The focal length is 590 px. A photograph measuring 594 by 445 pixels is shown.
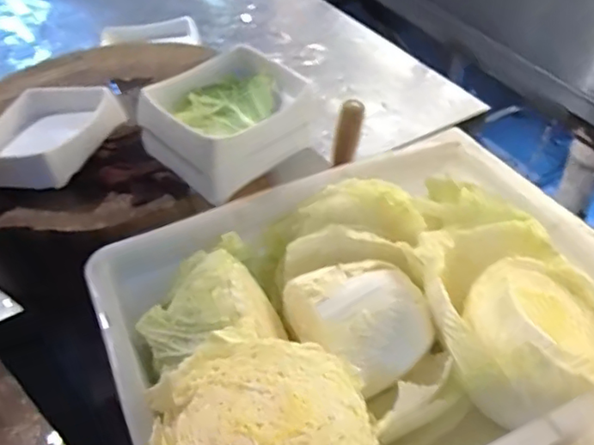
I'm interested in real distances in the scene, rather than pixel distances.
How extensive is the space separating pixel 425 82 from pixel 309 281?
655 mm

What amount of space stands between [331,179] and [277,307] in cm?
14.2

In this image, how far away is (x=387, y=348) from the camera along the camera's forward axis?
48.7 cm

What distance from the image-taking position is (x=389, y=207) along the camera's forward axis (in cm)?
56.4

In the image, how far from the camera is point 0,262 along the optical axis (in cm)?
62.2

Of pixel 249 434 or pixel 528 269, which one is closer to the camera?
pixel 249 434

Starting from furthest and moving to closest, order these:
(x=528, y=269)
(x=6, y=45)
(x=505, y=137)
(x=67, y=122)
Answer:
(x=505, y=137) > (x=6, y=45) > (x=67, y=122) > (x=528, y=269)

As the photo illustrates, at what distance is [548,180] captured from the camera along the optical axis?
1.629m

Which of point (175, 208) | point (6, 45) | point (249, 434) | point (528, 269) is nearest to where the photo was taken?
point (249, 434)

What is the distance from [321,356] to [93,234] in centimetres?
27.6

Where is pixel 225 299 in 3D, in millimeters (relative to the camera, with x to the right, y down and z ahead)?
(-58, 64, 480)

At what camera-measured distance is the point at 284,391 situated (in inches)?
15.83

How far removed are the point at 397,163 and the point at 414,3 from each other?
107.7 centimetres

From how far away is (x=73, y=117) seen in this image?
70.1 cm

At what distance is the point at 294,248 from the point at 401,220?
0.107 meters

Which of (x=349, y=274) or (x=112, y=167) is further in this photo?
(x=112, y=167)

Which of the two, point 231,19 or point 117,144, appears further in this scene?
point 231,19

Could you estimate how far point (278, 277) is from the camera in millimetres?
585

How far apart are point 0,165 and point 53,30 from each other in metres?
0.666

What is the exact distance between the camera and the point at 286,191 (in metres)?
0.584

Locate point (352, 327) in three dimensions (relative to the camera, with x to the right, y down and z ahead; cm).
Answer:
(4.6, 8.7, 48.0)

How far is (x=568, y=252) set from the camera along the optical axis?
0.523m

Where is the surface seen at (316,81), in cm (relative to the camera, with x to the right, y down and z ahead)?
(3.5, -24.8, 104.2)
